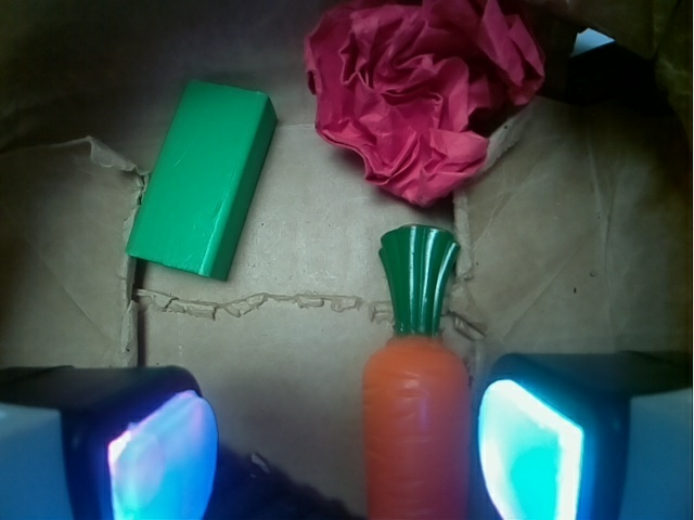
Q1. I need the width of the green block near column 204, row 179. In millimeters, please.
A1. Roughly 31 millimeters.

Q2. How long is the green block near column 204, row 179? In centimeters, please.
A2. close to 6.0 centimeters

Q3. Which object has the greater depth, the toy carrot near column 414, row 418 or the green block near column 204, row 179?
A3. The green block is further away.

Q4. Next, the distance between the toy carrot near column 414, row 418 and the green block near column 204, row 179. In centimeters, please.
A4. It's about 8.9 centimeters.

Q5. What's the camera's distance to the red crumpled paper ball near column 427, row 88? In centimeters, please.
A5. Its depth is about 9.2 centimeters.

